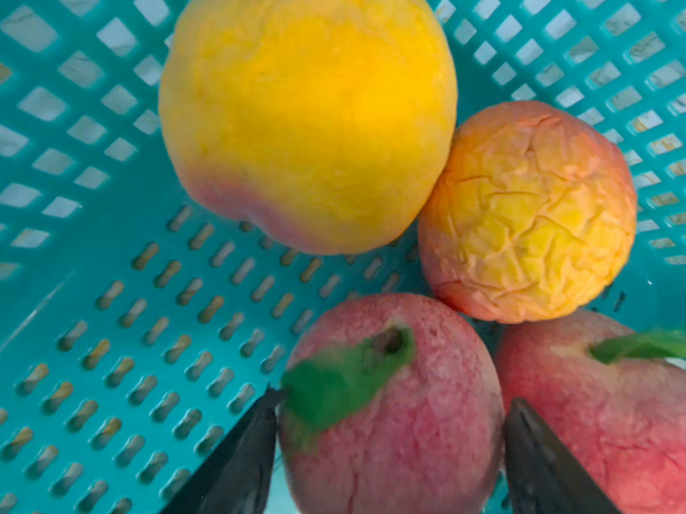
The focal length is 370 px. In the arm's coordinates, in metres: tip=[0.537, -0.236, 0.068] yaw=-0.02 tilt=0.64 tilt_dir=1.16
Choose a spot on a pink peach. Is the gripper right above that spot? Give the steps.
Pink peach: pixel (388, 447)
Where the gripper would land: (384, 417)
Error right in the picture ≈ -0.003 m
Error up in the picture ≈ -0.001 m
Picture right, in the arm's axes = (cos(yaw), sin(yaw)) = (cos(-0.02), sin(-0.02)) = (1.000, -0.020)
Picture up, in the arm's axes = (-sin(yaw), cos(yaw)) = (0.020, 1.000)
Move = error right · picture right + error up · picture up = -0.003 · (1.000, -0.020) + (-0.001) · (0.020, 1.000) = (-0.003, -0.001) m
Goal = tip + move = (0.537, -0.236) + (-0.003, -0.001) = (0.534, -0.237) m
Length of the move = √((-0.003)² + (-0.001)²) = 0.003 m
Lined up (within 0.02 m)? 0.003 < 0.02, so yes
